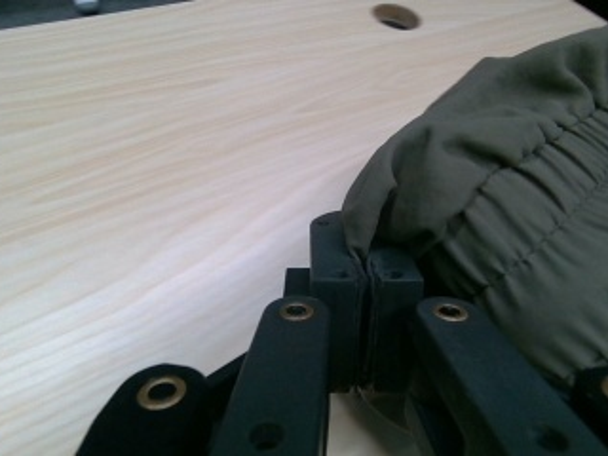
I want to know how far the point at (417, 323) is from the camera. (in cm) Answer: 7.5
Estimate the distance from the camera to the point at (398, 95). (in cm) Answer: 33.4
How far do you reckon the point at (80, 418) is from the point at (95, 339)? (in cm) Answer: 3.5
I'm trying to figure out if the point at (103, 164) or the point at (95, 339) is closer to the camera. Which? Answer: point at (95, 339)
What's the camera depth reading for the point at (80, 418)? (in cm) Answer: 17.6
Find the depth of the point at (246, 194). (in cm) Answer: 25.6
